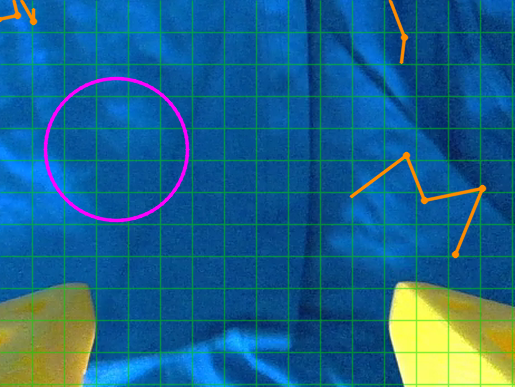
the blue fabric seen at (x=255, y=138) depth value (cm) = 19.8
